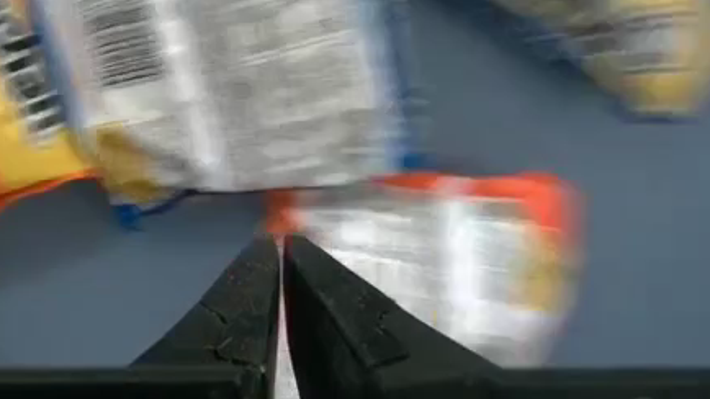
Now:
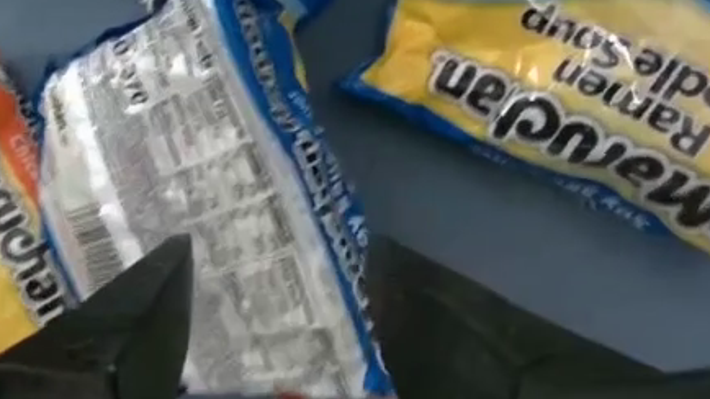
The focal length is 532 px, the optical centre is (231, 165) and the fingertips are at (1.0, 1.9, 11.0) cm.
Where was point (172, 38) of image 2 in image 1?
out of view
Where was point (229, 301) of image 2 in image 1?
[267, 88]
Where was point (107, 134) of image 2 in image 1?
out of view
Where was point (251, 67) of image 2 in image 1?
out of view
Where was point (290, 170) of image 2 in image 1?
out of view
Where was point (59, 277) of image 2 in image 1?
[52, 75]
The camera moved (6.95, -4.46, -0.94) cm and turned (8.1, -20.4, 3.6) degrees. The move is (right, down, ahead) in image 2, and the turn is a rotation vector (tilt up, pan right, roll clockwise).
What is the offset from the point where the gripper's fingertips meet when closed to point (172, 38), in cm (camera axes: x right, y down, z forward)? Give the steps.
Match in image 1: out of view, so can't triangulate
Estimated depth ~ 14.9 cm
Right of the camera = (x - centre x) * depth / focal length = (172 - 231) * 14.9 / 532 = -1.7 cm
Down from the camera = (y - centre y) * depth / focal length = (38 - 165) * 14.9 / 532 = -3.6 cm
Offset = (right, down, depth) - fingertips = (-1.7, -3.6, 14.9) - (1.0, 1.9, 11.0) = (-2.7, -5.5, 3.9) cm
Would closing now pinch that exact spot? no
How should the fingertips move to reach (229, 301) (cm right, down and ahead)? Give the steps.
Match in image 1: (267, 88)
Lens distortion: small
With the camera's turn undone = (267, 88) rotated by (-8.1, 20.4, -3.6) degrees = (466, 152)
Disparity in x = 466 - 229 = 237 px
Pixels from centre = 466 - 231 = 235 px
Depth = (focal length * move right - pixels from centre * move ahead) / disparity = (532 * 6.95 - 235 * (-0.94)) / 237 = (3697.4 - (-220.9)) / 237 = 3918.3 / 237 = 16.5 cm
Right of the camera = (x - centre x) * depth / focal length = (229 - 231) * 16.5 / 532 = -0.1 cm
Down from the camera = (y - centre y) * depth / focal length = (301 - 165) * 16.5 / 532 = 4.2 cm
Offset = (right, down, depth) - fingertips = (-0.1, 4.2, 16.5) - (1.0, 1.9, 11.0) = (-1.1, 2.3, 5.5) cm
Would closing now pinch that exact spot? no
